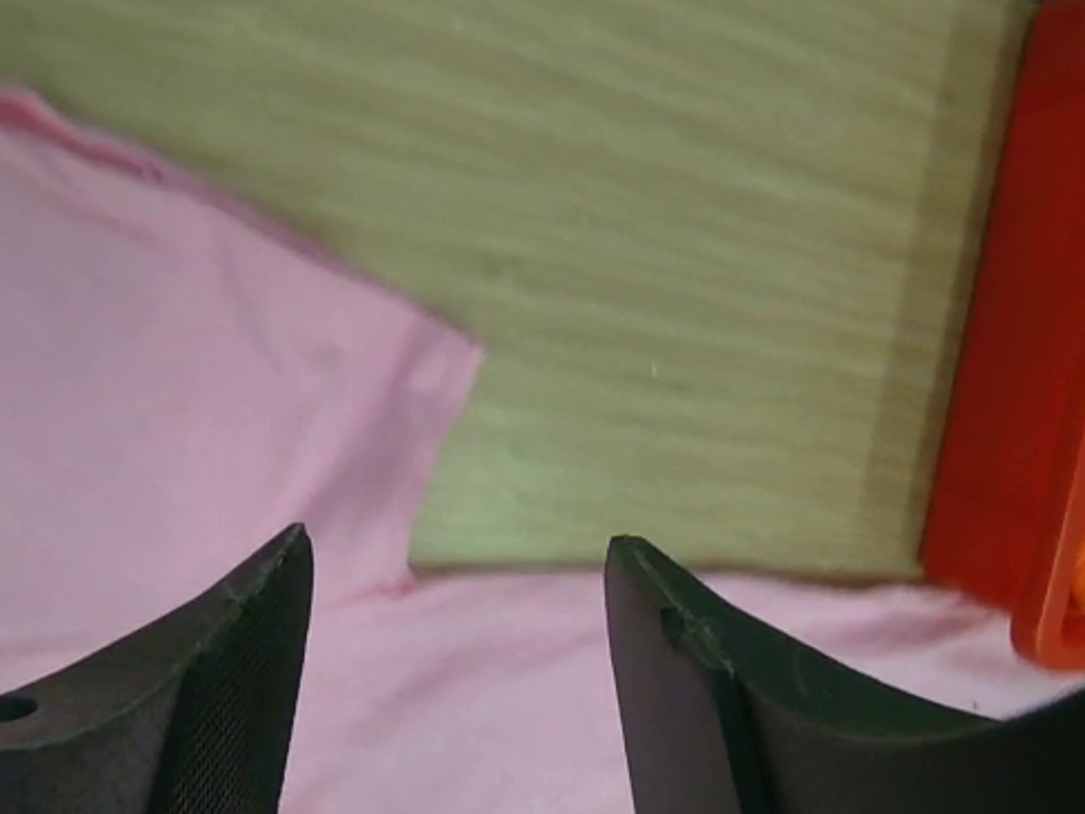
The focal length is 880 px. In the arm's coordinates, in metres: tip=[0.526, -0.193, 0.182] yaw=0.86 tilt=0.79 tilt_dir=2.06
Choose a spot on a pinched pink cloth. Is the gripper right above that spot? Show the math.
Pinched pink cloth: at (94, 381)
Spot straight below the gripper: (305, 419)
Offset right in the picture ≈ -0.066 m
Offset up in the picture ≈ 0.015 m
Picture right, in the arm's axes = (cos(yaw), sin(yaw)) = (cos(0.86), sin(0.86)) = (0.652, 0.758)
Picture up, in the arm's axes = (-sin(yaw), cos(yaw)) = (-0.758, 0.652)
Move = offset right × picture right + offset up × picture up = -0.066 × (0.652, 0.758) + 0.015 × (-0.758, 0.652) = (-0.054, -0.040) m
New position = tip + move = (0.526, -0.193) + (-0.054, -0.040) = (0.472, -0.233) m
Length of the move = √((-0.054)² + (-0.040)²) = 0.067 m
Lined up (within 0.02 m)? 0.067 ≥ 0.02, so no
